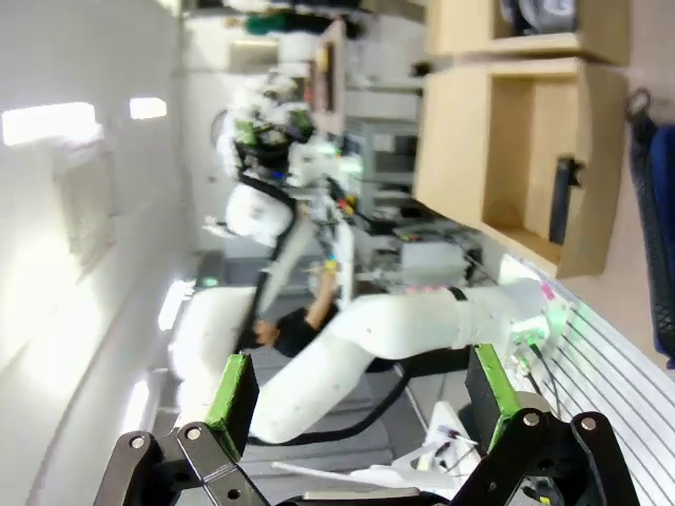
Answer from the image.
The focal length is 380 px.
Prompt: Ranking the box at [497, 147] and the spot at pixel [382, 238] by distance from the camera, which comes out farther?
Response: the spot at pixel [382, 238]

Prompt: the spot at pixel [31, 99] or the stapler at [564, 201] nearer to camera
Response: the stapler at [564, 201]

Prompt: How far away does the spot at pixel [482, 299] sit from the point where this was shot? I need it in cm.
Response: 68.3cm

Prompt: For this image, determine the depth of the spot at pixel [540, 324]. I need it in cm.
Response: 67.6cm

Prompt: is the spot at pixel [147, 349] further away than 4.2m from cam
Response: no

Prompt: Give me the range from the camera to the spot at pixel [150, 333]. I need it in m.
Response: 3.394m

